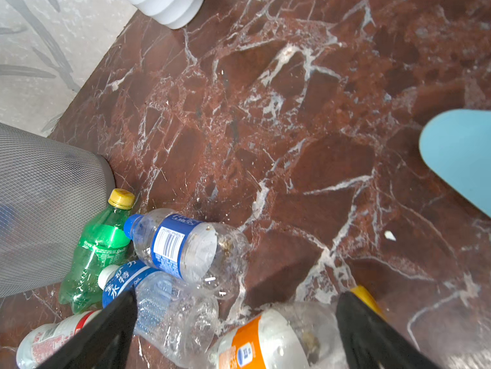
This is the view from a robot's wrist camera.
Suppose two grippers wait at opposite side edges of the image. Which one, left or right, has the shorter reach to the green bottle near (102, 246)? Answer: left
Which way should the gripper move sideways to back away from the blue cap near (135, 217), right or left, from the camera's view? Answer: right
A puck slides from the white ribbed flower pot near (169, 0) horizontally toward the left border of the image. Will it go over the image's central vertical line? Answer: no
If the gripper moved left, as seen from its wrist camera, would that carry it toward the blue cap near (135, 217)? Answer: yes
